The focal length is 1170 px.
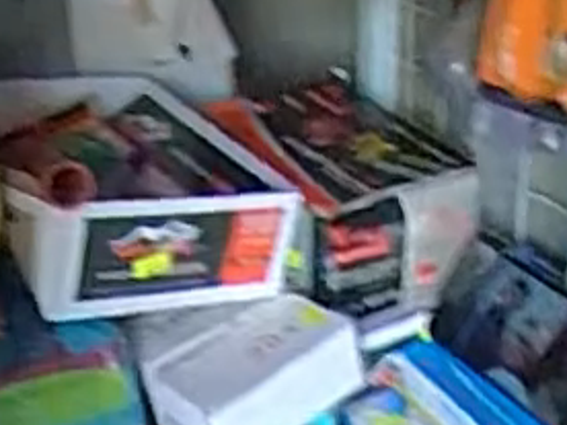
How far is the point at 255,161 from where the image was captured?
77.0cm

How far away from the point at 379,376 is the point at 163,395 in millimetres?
182

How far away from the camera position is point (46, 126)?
2.735 ft

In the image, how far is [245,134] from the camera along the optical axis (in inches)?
32.20

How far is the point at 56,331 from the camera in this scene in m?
0.67

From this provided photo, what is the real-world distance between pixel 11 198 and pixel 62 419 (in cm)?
12.5

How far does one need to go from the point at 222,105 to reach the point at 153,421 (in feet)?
0.86

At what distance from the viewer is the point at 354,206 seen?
29.05 inches

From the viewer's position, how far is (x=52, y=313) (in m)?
0.67

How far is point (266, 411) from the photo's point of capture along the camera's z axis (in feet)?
2.21

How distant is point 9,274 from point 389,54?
404 millimetres

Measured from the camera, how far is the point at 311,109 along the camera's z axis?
2.912 ft

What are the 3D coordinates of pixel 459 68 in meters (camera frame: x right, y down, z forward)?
(0.115, -0.094, 0.759)

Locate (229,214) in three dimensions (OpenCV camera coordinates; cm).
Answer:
(-3.1, 0.1, 67.8)

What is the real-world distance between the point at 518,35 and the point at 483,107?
6.2 centimetres

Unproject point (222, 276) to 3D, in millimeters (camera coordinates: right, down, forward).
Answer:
(-36, 38, 706)

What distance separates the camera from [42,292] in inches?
26.10

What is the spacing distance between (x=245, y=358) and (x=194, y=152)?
164mm
